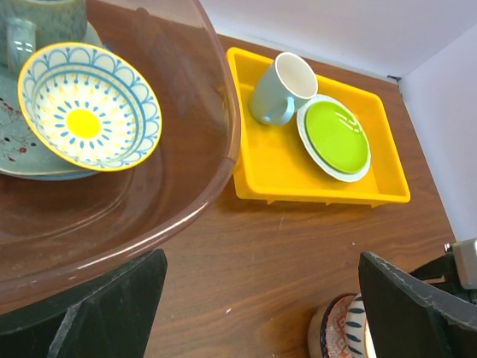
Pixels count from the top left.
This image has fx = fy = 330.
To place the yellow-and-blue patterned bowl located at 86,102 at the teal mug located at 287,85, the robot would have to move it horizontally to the right in the image.
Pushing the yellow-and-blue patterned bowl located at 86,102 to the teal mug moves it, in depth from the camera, farther
